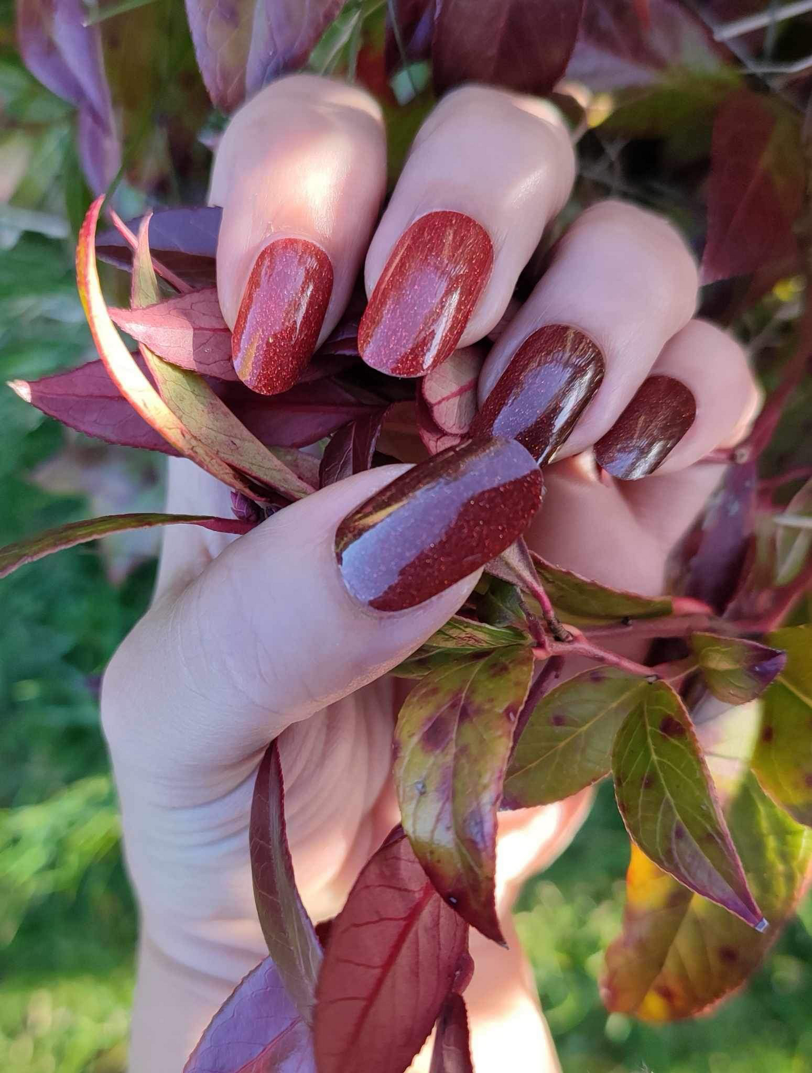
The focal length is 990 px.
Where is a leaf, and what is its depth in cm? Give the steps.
Pixel: (459, 774)
Endpoints: (463, 918), (470, 659)
Apparent size = √((470 - 463)² + (918 - 659)²) = 259 px
Physical size ≈ 3.1 cm
Depth = focal length × physical size / apparent size = 990 × 3.1 / 259 = 11.8 cm
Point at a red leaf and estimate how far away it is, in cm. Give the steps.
Pixel: (281, 887)
Endpoints: (268, 746), (307, 1021)
Apparent size = √((307 - 268)² + (1021 - 746)²) = 278 px
Physical size ≈ 3.8 cm
Depth = focal length × physical size / apparent size = 990 × 3.8 / 278 = 13.5 cm
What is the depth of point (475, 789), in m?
0.112
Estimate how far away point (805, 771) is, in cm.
14.8
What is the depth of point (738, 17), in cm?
19.1
